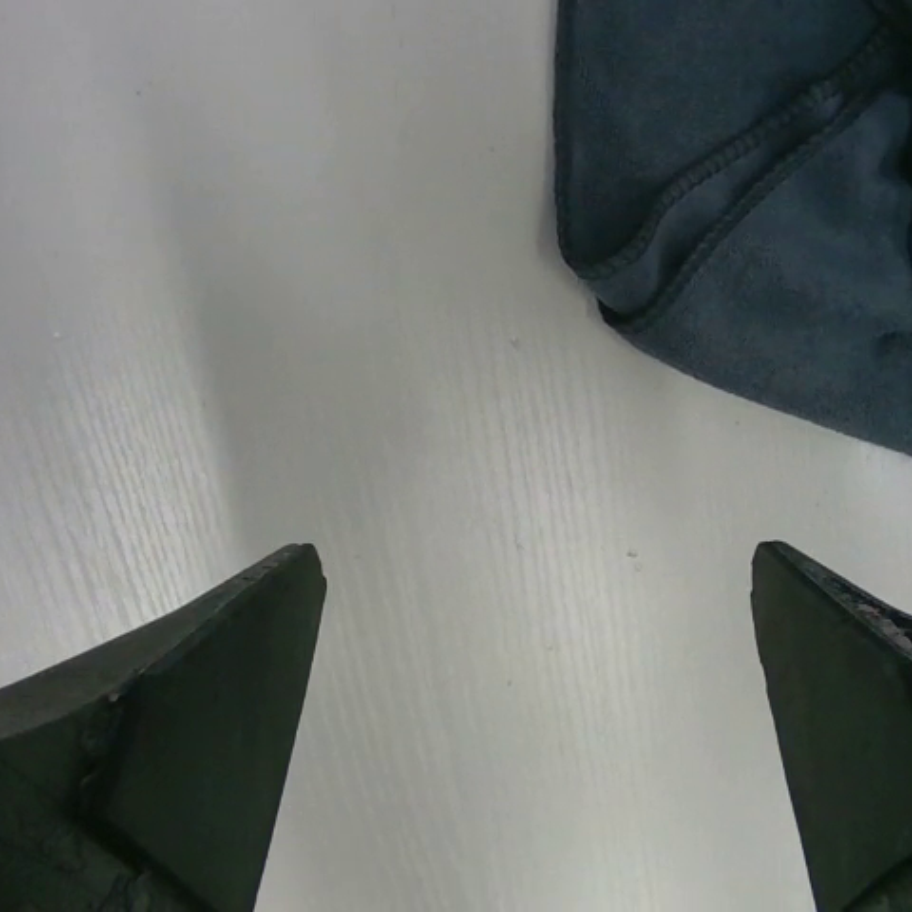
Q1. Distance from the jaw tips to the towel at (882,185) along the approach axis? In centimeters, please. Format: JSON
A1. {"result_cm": 15}

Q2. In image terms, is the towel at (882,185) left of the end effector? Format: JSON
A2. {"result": false}

